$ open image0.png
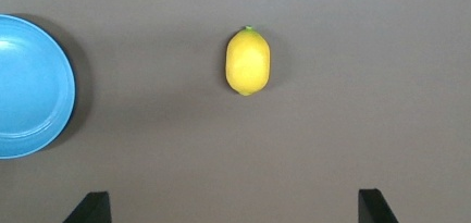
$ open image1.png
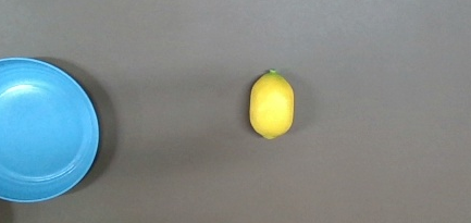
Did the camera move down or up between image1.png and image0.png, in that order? down
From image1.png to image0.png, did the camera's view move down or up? down
